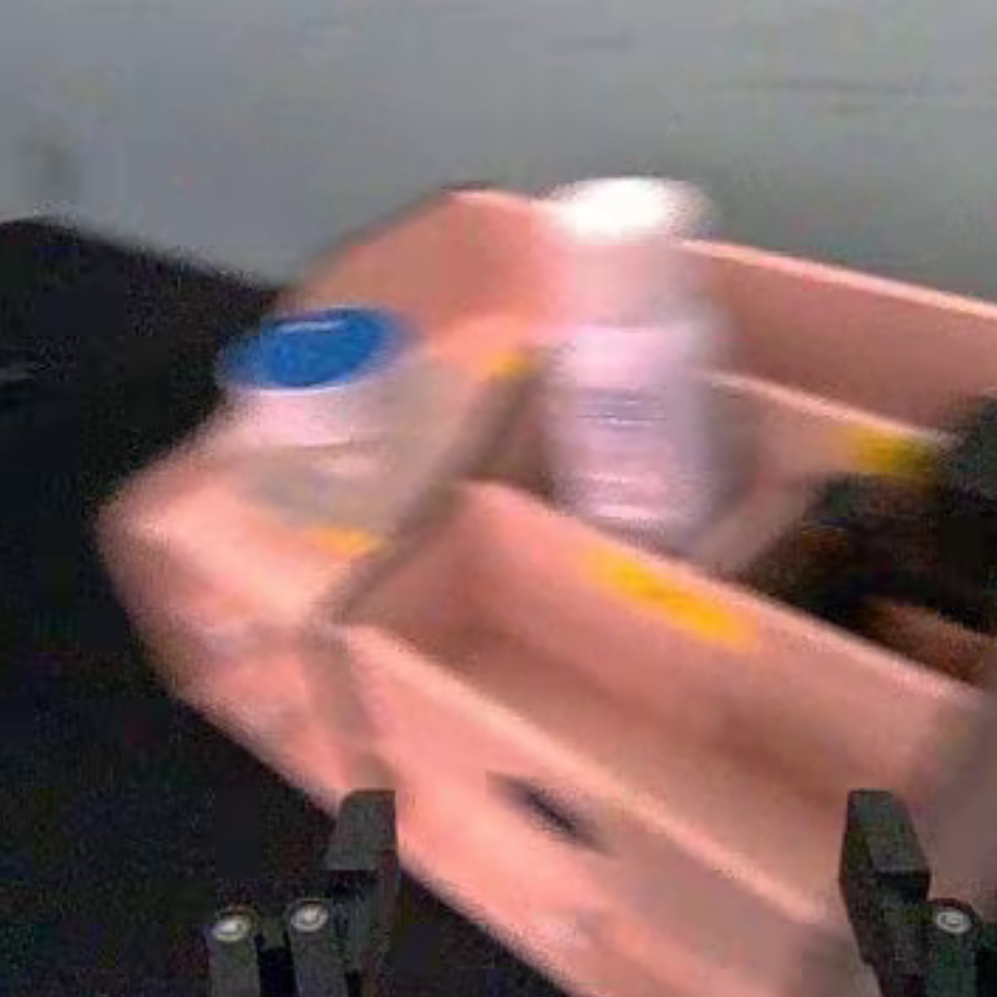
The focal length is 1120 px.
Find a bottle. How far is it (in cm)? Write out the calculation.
Position in the image: (636, 337)
Endpoints: (634, 179), (634, 540)
Apparent span = 540 - 179 = 361 px
Actual span ≈ 9.7 cm
Distance from the camera = focal length * actual span / apparent span = 1120 * 9.7 / 361 = 30.1 cm
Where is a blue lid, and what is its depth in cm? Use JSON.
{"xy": [334, 345], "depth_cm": 33.3}
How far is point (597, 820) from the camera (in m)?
0.26
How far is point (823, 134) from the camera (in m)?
0.43
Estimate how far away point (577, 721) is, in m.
0.33
